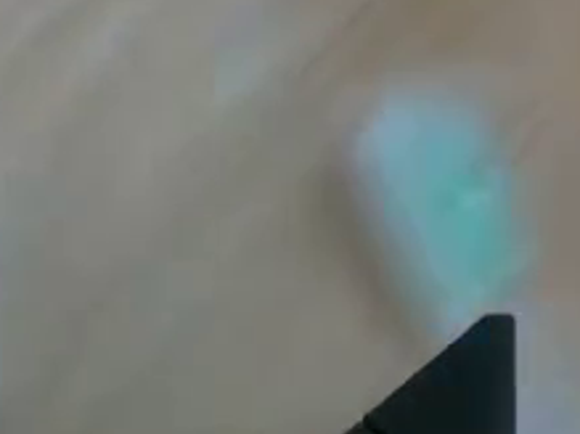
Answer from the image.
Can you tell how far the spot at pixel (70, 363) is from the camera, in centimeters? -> 11.9cm.
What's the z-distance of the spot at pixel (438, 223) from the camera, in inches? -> 5.5in, roughly.
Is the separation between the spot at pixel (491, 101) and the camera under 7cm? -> No
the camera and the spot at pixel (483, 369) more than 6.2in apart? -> No
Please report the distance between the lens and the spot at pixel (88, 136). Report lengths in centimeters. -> It's roughly 12.9cm from the lens.
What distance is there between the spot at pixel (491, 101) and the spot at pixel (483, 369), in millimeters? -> Straight line: 76mm.
